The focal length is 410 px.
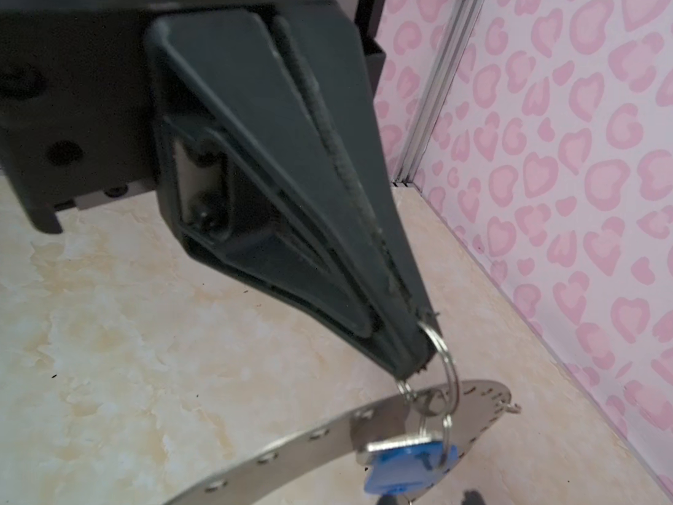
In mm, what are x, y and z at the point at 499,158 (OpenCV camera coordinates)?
(304, -165, 732)

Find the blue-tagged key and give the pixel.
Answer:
(403, 464)

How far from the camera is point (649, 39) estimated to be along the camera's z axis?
0.501 metres

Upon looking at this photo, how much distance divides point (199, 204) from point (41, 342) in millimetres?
420

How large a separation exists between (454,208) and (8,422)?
70.9cm

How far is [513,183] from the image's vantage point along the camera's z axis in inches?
27.77

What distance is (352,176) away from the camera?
9.4 centimetres

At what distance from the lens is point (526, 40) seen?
2.211 ft

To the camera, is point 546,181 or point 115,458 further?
point 546,181

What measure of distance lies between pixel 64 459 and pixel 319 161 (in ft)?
1.314

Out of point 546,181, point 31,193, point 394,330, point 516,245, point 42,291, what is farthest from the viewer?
point 516,245

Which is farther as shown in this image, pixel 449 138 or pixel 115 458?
pixel 449 138

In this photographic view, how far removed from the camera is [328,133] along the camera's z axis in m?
0.096

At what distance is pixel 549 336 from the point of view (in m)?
0.649

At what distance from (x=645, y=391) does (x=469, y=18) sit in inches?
26.88

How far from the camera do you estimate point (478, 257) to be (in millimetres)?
787

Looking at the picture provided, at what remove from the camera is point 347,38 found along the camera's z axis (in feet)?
0.343

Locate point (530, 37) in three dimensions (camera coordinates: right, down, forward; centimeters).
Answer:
(33.0, -34.3, 66.8)
